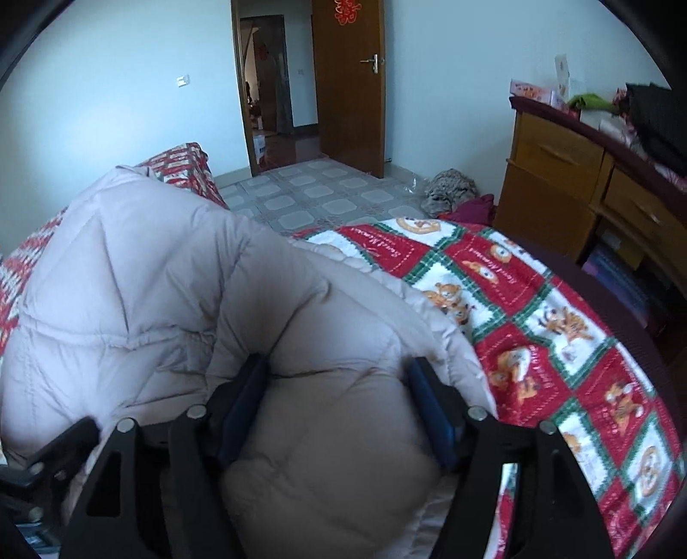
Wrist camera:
1. 0.8 meters — is the tiled floor at (322, 198) closer than that to the camera? Write n/a for anything that's not in the picture.
no
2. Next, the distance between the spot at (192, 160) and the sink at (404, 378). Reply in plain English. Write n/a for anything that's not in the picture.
n/a
